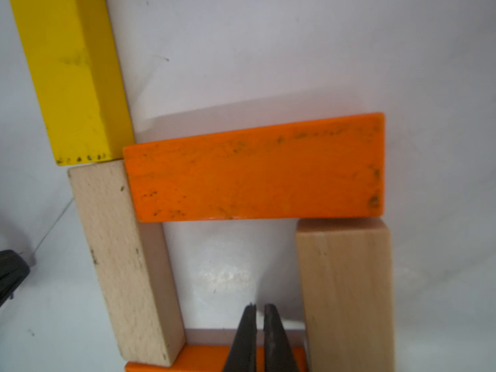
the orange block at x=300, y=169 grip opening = 2.8 centimeters
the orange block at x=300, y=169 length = 8.8 centimeters
